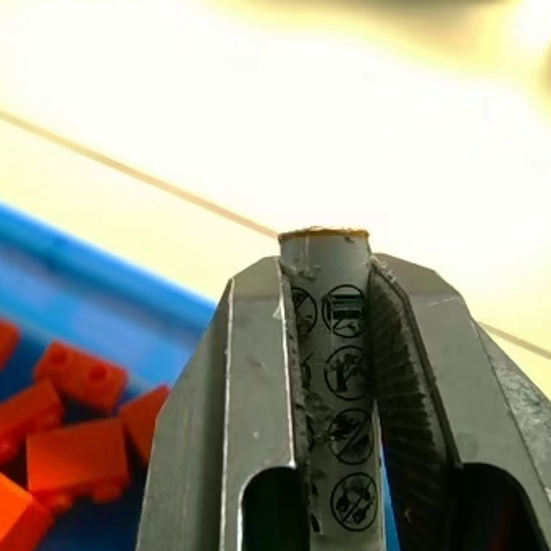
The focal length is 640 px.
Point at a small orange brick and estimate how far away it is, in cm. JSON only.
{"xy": [76, 459], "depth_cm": 19.6}
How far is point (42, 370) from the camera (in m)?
0.220
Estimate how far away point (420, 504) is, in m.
0.065
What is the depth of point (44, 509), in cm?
18.8
